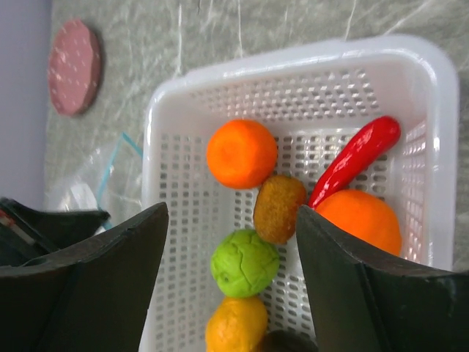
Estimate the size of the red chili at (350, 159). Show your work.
Real span ~ 9.1 cm
Edge pixels: (313, 191), (396, 121)
Apparent span = sqrt((396 - 313)**2 + (191 - 121)**2) = 109 px
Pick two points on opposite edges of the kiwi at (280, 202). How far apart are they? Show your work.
Real span ~ 6.6 cm
Edge pixels: (266, 241), (289, 177)
Apparent span = sqrt((289 - 266)**2 + (241 - 177)**2) = 68 px
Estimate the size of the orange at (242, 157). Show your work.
Real span ~ 7.0 cm
Edge pixels: (242, 119), (242, 188)
Apparent span = 188 - 119 = 69 px
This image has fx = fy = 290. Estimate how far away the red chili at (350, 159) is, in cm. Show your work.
Distance from the camera = focal length * real span / apparent span = 290 * 9.1 / 109 = 24.2 cm
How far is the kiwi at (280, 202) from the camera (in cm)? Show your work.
Distance from the camera = focal length * real span / apparent span = 290 * 6.6 / 68 = 28.1 cm
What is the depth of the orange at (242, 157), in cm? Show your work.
Distance from the camera = focal length * real span / apparent span = 290 * 7.0 / 69 = 29.4 cm
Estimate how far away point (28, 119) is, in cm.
70.3
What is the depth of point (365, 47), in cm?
17.5
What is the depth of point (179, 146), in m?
0.308
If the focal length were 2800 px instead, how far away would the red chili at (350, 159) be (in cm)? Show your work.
Distance from the camera = focal length * real span / apparent span = 2800 * 9.1 / 109 = 233.8 cm
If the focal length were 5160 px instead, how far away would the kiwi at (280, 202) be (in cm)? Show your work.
Distance from the camera = focal length * real span / apparent span = 5160 * 6.6 / 68 = 500.8 cm
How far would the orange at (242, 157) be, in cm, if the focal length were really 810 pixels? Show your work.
Distance from the camera = focal length * real span / apparent span = 810 * 7.0 / 69 = 82.2 cm
